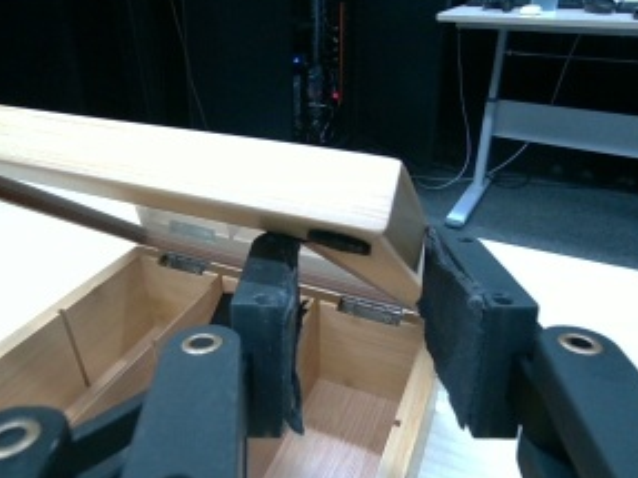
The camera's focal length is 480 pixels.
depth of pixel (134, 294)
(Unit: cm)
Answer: 34.2 cm.
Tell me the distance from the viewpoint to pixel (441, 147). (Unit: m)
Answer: 2.203 m.
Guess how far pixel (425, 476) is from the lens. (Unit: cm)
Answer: 27.7 cm.
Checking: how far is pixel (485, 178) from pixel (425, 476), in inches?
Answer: 76.4 in.
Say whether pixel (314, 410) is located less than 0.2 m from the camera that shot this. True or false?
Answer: False.
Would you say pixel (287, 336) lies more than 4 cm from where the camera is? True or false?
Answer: True.
